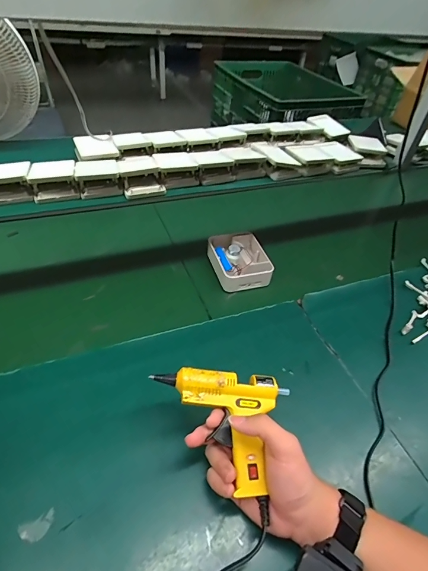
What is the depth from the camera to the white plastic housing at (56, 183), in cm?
81.1
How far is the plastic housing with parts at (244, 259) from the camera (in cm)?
66.5
